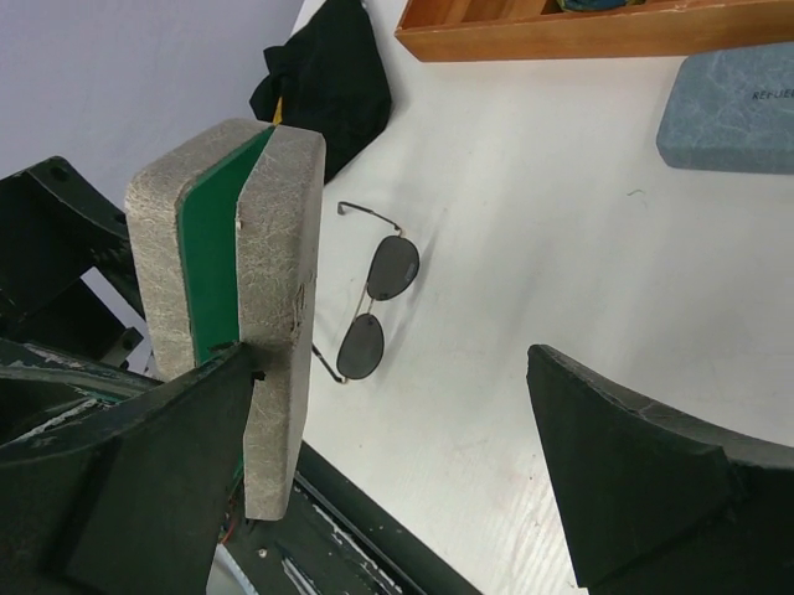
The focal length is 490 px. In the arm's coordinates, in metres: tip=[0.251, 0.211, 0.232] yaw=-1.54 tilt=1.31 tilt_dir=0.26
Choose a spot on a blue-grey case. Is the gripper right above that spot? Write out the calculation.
Blue-grey case: pixel (732, 105)
Spot straight below the gripper: (618, 412)
Gap right in the image ≈ 0.099 m
Gap up in the image ≈ 0.165 m
Image right, in the arm's axes = (cos(yaw), sin(yaw)) = (cos(-1.54), sin(-1.54)) = (0.031, -1.000)
Image up, in the arm's axes = (-sin(yaw), cos(yaw)) = (1.000, 0.031)
Move = gap right · image right + gap up · image up = 0.099 · (0.031, -1.000) + 0.165 · (1.000, 0.031) = (0.168, -0.094) m
Goal = tip + move = (0.251, 0.211) + (0.168, -0.094) = (0.419, 0.117) m
Length of the move = √(0.168² + (-0.094)²) = 0.193 m
Lined up (within 0.02 m)? 0.193 ≥ 0.02, so no
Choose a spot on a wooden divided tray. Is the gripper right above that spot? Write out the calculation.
Wooden divided tray: pixel (596, 35)
Spot straight below the gripper: (618, 412)
Gap right in the image ≈ 0.032 m (as if seen from straight overhead; perspective puts the point's pixel left of the landing spot)
Gap up in the image ≈ 0.269 m
Image right, in the arm's axes = (cos(yaw), sin(yaw)) = (cos(-1.54), sin(-1.54)) = (0.031, -1.000)
Image up, in the arm's axes = (-sin(yaw), cos(yaw)) = (1.000, 0.031)
Move = gap right · image right + gap up · image up = 0.032 · (0.031, -1.000) + 0.269 · (1.000, 0.031) = (0.270, -0.024) m
Goal = tip + move = (0.251, 0.211) + (0.270, -0.024) = (0.521, 0.187) m
Length of the move = √(0.270² + (-0.024)²) = 0.271 m
Lined up (within 0.02 m)? 0.271 ≥ 0.02, so no
